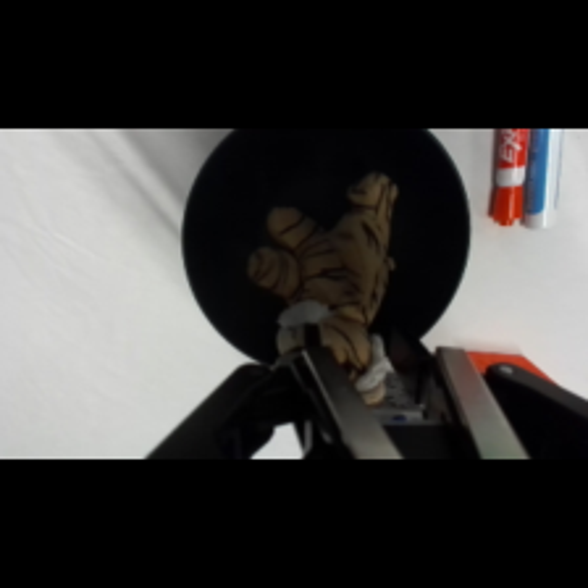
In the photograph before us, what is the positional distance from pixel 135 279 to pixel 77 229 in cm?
5.7

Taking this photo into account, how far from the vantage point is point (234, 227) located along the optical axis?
0.754 ft

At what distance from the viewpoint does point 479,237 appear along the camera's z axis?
9.83 inches

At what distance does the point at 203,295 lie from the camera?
0.205m

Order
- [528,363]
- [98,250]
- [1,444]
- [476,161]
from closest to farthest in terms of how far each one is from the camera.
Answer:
1. [476,161]
2. [98,250]
3. [528,363]
4. [1,444]

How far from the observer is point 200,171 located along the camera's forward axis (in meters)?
0.178

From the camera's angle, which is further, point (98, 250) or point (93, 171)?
point (98, 250)

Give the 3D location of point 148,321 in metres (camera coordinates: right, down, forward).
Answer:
(-0.129, 0.021, 0.279)

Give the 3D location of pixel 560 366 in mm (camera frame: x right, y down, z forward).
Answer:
(240, 62, 287)

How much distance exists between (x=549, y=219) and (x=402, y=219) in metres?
0.105

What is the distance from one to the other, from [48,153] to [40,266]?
9.1 centimetres

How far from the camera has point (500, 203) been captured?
0.230m

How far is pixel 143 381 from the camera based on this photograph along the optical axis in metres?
0.301

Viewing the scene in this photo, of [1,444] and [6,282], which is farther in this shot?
[1,444]

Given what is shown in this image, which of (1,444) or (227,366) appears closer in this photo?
(227,366)

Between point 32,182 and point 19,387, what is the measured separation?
0.647 ft

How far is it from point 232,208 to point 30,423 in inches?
12.20

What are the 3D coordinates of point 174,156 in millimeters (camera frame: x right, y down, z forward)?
(-88, -104, 233)

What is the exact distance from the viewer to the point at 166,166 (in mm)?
235

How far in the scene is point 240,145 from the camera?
18.4 centimetres

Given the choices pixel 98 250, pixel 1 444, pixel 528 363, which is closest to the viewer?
pixel 98 250

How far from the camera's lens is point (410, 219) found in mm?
225

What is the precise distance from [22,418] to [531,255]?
49.2 centimetres
